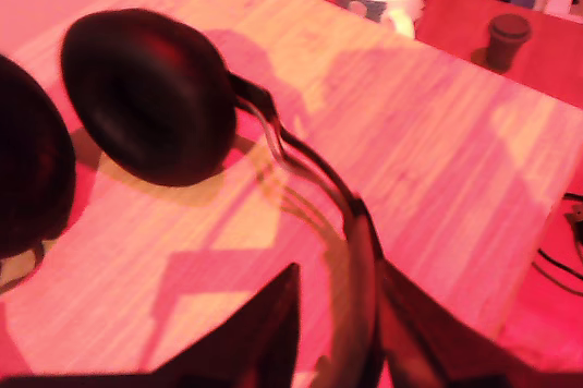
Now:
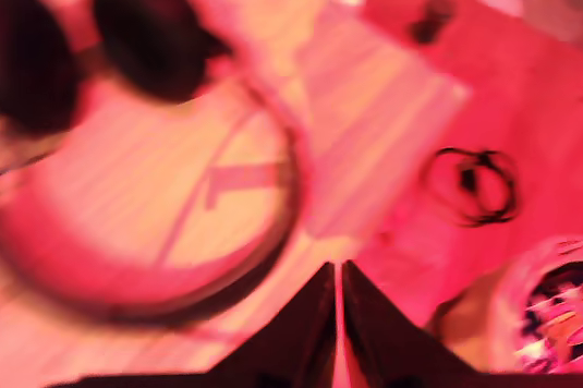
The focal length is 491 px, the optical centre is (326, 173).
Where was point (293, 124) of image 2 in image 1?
[358, 189]
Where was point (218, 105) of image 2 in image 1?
[254, 175]
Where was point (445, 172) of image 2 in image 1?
[555, 227]
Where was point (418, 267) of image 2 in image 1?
[545, 359]
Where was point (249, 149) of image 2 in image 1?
[300, 232]
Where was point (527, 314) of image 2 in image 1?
out of view
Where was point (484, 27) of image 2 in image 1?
[563, 44]
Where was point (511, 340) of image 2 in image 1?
out of view
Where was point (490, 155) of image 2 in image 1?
out of view
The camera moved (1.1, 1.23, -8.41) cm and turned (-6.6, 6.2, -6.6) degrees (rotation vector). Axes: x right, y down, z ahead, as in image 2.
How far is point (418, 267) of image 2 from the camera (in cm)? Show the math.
Match in image 1: (545, 359)
Lens distortion: small
With the camera's turn undone = (545, 359) rotated by (6.6, -6.2, 6.6) degrees = (460, 310)
Parallax in y = 310 − 267 = 43 px
Pixels from centre = 310 − 173 = 137 px
Depth = (focal length × move down − pixels from centre × move ahead) ÷ parallax = (491 × 1.23 − 137 × (-8.41)) ÷ 43 = (603.93 − (-1152.17)) ÷ 43 = 1756.1 ÷ 43 = 40.8 cm
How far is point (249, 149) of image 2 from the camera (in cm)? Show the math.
Match in image 1: (300, 232)
Lens distortion: small
With the camera's turn undone = (300, 232) rotated by (6.6, -6.2, 6.6) degrees = (243, 169)
Parallax in y = 169 − 149 = 20 px
Pixels from centre = 169 − 173 = -4 px
Depth = (focal length × move down − pixels from centre × move ahead) ÷ parallax = (491 × 1.23 − (-4) × (-8.41)) ÷ 20 = (603.93 − 33.64) ÷ 20 = 570.29 ÷ 20 = 28.5 cm
